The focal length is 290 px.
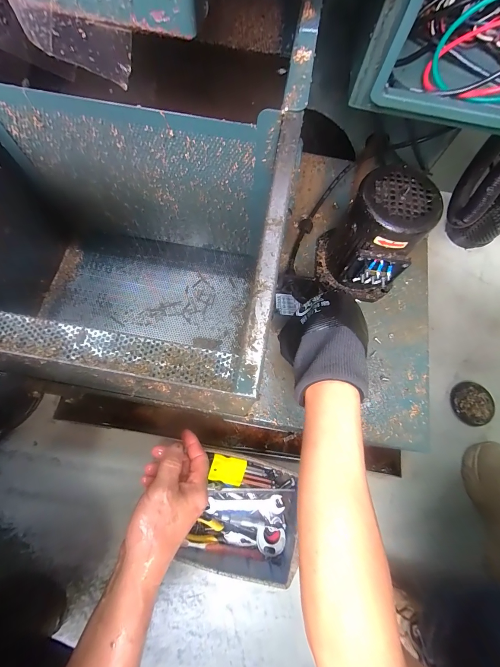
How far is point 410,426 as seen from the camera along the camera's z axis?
409 millimetres

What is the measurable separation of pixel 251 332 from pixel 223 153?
21.1 cm

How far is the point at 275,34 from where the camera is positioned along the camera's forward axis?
0.38m

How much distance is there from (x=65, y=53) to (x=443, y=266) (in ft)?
2.80

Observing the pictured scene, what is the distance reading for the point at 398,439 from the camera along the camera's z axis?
1.321ft

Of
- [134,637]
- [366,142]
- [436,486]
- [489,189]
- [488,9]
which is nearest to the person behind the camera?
[134,637]

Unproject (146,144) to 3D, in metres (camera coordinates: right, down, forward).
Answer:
(-0.105, -0.191, 0.296)

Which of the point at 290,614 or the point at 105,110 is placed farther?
the point at 290,614

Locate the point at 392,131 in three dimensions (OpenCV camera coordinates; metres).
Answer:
(0.242, -0.343, 0.498)

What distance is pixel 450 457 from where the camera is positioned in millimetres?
623

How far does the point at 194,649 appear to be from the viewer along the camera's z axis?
20.48 inches

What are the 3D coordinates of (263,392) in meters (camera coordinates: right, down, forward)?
(0.019, 0.084, 0.417)

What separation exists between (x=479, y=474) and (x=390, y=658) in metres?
0.55

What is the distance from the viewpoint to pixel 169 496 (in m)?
0.30

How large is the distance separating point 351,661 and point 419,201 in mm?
418

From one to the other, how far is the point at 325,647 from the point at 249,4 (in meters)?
0.64

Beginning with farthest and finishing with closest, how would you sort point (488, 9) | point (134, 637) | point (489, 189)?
point (489, 189), point (488, 9), point (134, 637)

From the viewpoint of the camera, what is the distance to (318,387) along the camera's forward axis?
0.27 meters

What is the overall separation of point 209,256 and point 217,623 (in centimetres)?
66.0

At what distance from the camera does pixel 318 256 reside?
1.553 ft

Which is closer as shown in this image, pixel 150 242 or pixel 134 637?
pixel 134 637

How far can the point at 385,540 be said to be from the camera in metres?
0.56

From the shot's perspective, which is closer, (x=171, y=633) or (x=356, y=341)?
(x=356, y=341)
